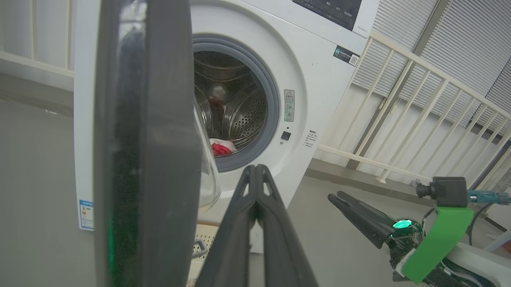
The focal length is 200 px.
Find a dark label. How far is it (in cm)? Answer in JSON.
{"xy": [345, 54], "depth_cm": 44.1}
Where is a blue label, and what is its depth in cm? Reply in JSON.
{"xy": [86, 215], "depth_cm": 52.9}
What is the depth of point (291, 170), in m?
0.556
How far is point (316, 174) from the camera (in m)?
1.546
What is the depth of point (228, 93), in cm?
80.4
